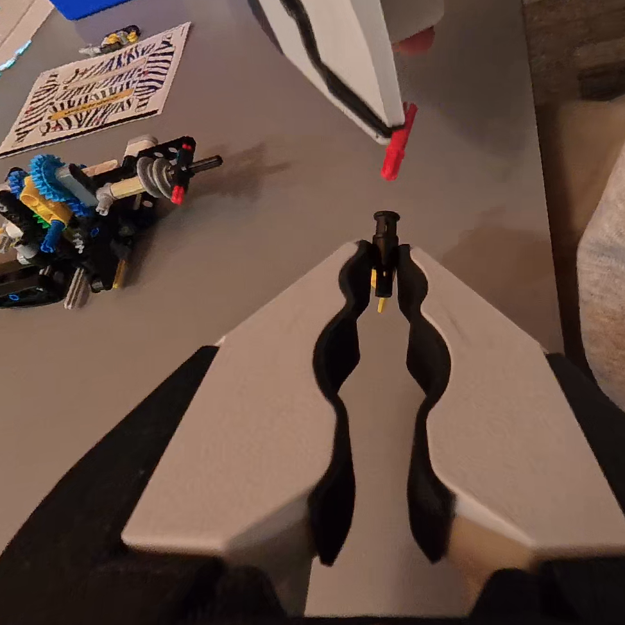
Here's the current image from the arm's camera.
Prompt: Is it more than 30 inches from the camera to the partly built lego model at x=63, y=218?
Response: nope

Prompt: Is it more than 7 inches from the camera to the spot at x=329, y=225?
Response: yep

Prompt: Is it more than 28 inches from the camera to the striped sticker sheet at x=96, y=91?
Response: nope

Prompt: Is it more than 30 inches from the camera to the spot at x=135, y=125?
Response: nope

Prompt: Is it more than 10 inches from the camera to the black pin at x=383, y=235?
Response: nope

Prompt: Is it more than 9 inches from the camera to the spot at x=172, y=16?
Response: yep

